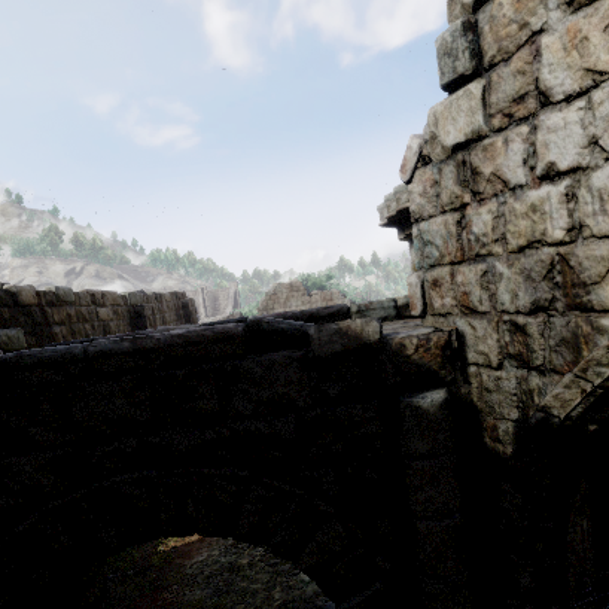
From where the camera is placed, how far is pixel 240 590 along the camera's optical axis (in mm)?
8849

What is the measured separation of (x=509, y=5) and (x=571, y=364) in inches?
90.6

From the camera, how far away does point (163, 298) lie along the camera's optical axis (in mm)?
18804

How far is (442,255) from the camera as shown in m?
3.99

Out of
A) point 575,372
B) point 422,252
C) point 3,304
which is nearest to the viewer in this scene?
point 575,372

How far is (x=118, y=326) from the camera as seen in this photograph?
1429cm

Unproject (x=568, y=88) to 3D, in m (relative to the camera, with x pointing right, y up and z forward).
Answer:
(1.54, 1.23, 2.80)

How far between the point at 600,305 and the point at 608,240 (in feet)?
1.24

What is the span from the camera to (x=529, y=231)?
314 cm

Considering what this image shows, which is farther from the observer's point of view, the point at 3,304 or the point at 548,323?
the point at 3,304

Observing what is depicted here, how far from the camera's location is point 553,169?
2933 millimetres

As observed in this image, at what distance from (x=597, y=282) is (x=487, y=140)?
51.8 inches

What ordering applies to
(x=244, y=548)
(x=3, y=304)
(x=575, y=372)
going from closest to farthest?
(x=575, y=372) → (x=3, y=304) → (x=244, y=548)

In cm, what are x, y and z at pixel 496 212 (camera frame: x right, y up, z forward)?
(138, 64, 339)

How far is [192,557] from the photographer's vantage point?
35.3 ft

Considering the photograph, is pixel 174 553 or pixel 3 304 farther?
pixel 174 553

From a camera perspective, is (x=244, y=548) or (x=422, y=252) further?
(x=244, y=548)

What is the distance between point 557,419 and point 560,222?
129 centimetres

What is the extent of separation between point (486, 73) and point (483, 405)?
7.94ft

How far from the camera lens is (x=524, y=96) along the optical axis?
309 centimetres

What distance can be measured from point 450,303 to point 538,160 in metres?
1.32

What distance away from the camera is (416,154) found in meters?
4.15

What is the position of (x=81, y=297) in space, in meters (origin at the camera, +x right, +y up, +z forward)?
(-5.43, 0.08, 12.46)
